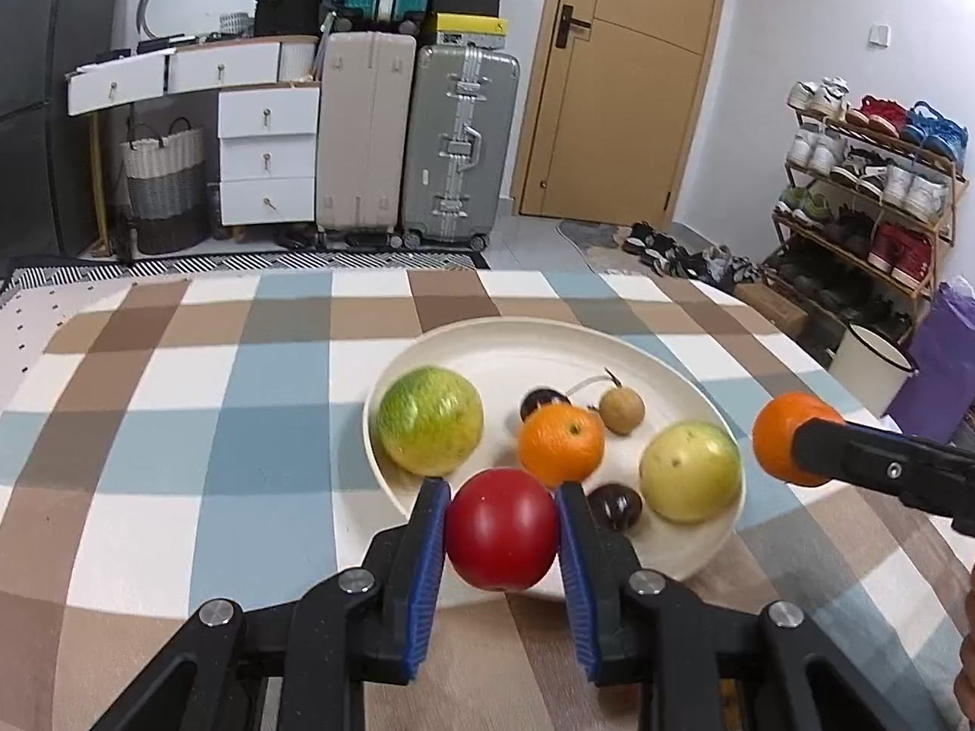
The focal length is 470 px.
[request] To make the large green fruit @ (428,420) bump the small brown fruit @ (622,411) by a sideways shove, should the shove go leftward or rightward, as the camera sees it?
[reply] Rightward
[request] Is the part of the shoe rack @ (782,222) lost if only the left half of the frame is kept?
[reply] Yes
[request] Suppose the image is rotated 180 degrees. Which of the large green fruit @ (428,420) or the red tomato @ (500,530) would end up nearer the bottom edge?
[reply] The large green fruit
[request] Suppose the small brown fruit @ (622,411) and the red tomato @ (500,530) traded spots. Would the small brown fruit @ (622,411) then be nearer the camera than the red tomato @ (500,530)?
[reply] Yes
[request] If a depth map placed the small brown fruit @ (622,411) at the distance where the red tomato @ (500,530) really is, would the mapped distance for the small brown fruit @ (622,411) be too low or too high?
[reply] Too low
